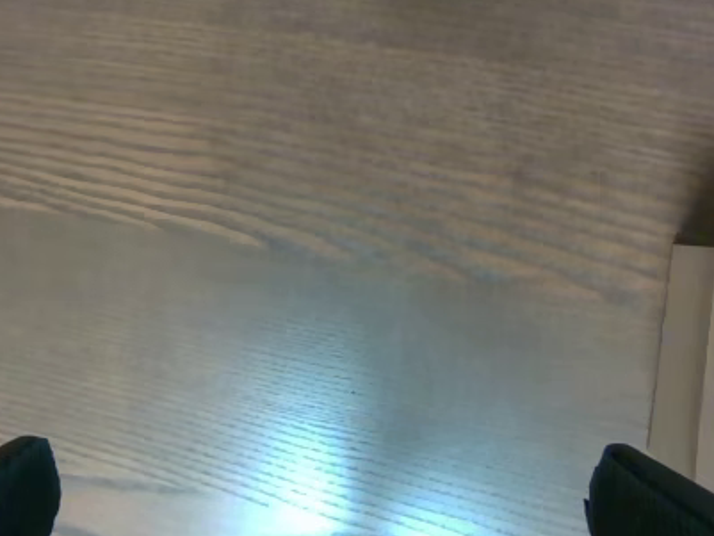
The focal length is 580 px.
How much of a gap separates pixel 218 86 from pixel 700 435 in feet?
1.170

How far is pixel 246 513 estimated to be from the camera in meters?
0.405

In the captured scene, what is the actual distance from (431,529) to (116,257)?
28.9 cm

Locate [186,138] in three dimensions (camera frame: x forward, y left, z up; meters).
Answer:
(0.392, 0.118, 0.090)

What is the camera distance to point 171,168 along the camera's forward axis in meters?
0.393

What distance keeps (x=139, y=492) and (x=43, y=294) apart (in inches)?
6.31

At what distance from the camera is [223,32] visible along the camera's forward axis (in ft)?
1.266

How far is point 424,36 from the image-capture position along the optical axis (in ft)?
1.236

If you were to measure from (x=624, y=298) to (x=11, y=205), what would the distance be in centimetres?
42.6

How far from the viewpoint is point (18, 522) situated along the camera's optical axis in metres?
0.082

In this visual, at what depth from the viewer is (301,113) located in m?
0.385

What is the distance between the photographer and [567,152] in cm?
37.5

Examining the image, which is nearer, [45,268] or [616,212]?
[616,212]

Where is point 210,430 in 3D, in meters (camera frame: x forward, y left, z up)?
(0.403, 0.104, -0.115)

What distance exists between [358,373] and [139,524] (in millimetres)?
199

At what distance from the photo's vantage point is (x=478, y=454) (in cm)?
39.0

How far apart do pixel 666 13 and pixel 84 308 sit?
431 millimetres

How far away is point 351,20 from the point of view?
37.9 cm

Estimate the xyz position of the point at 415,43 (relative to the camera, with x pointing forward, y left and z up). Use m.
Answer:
(0.377, -0.038, 0.146)
